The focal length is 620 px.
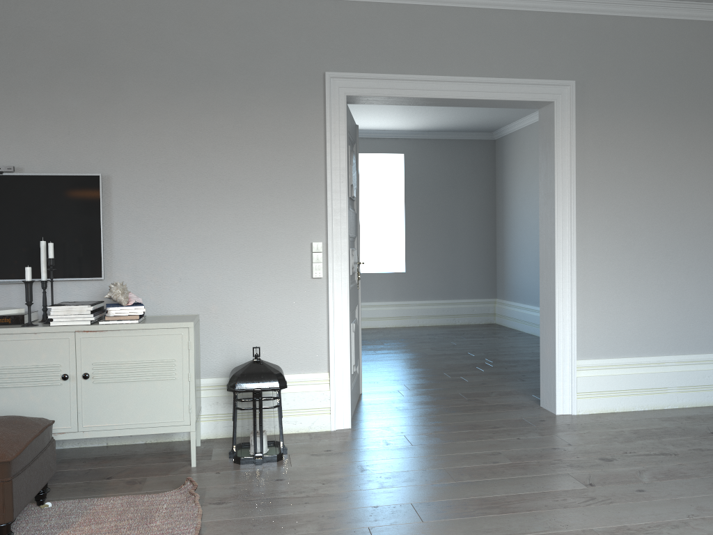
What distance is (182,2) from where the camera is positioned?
3.64 meters

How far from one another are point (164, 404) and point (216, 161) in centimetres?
144

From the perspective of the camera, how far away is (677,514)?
2573 mm

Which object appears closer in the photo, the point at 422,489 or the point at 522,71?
the point at 422,489

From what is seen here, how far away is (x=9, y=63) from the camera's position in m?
3.49

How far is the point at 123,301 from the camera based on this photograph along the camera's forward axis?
322 cm

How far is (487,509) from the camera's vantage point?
8.68 ft

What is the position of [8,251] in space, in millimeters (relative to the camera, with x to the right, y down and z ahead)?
(-1959, -69, 3471)

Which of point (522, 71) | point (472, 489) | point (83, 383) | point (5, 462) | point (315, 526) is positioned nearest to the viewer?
point (5, 462)

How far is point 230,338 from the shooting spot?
12.3ft

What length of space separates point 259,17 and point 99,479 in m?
2.73

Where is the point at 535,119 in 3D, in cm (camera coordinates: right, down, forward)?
(221, -177, 761)

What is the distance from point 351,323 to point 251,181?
1178mm

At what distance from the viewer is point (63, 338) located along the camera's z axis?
3081mm

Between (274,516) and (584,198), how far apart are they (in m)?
2.83

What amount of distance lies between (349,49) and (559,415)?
2723mm

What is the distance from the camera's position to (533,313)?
7781 millimetres

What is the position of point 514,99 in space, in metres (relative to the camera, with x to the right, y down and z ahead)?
(1.03, -1.06, 4.00)

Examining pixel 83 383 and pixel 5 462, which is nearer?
pixel 5 462

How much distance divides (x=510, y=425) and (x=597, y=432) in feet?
1.67

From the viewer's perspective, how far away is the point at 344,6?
12.5 feet

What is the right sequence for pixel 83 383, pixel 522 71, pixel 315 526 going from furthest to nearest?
pixel 522 71 → pixel 83 383 → pixel 315 526

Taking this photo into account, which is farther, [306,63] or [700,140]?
[700,140]
